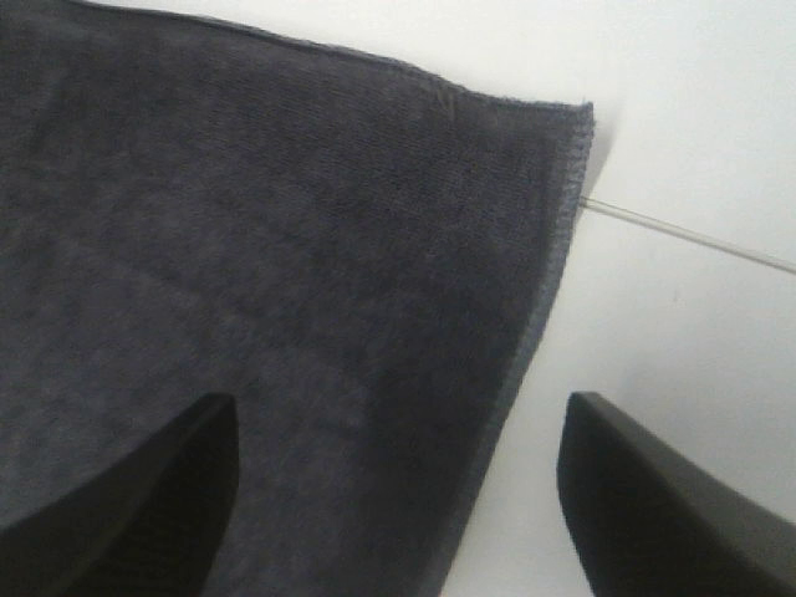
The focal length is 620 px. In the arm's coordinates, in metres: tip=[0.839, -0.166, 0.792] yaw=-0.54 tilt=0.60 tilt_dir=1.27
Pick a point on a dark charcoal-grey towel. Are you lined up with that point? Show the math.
Dark charcoal-grey towel: pixel (316, 233)
Where the gripper would land if lowered straight down: (426, 430)
Error right in the image: about -0.034 m
Error up in the image: about 0.061 m
Image right, in the arm's axes = (cos(yaw), sin(yaw)) = (cos(-0.54), sin(-0.54)) = (0.858, -0.514)
Image up, in the arm's axes = (-sin(yaw), cos(yaw)) = (0.514, 0.858)
Move = error right * image right + error up * image up = -0.034 * (0.858, -0.514) + 0.061 * (0.514, 0.858) = (0.002, 0.070) m
New position = tip + move = (0.839, -0.166) + (0.002, 0.070) = (0.841, -0.096) m
Length of the move = sqrt(0.002^2 + 0.070^2) = 0.070 m
Lined up (within 0.02 m)? 0.070 >= 0.02, so no
